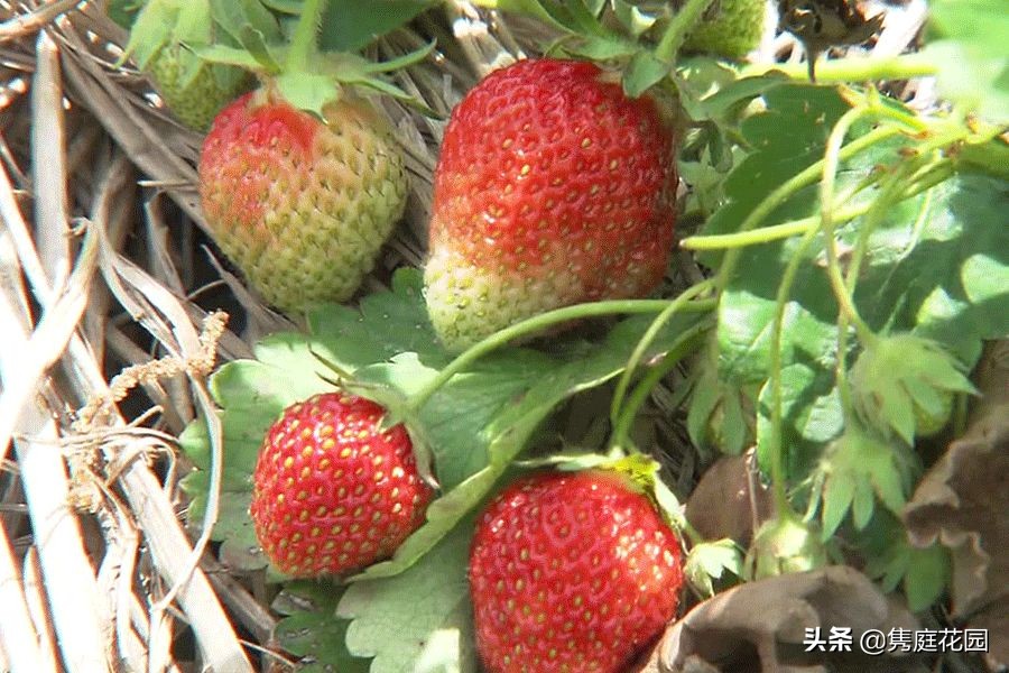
**Question:** Give me the width of the pale green strawberry at pixel (301, 194), please. (in metres) Roughly is fine.
**Answer:** 0.03 meters

**Question:** Find the real distance, not the image one, between the strawberry calyx at pixel (628, 477) and the pale green strawberry at pixel (301, 194). (in metres) Roughly is fine.
**Answer:** 0.07 meters

**Question:** how long is the thing, the strawberry calyx at pixel (628, 477)
(in metres) Roughly is fine.
**Answer:** 0.03 meters

**Question:** The green leaf at pixel (401, 368), length end to end, in metres? Roughly is fine.
**Answer:** 0.08 meters

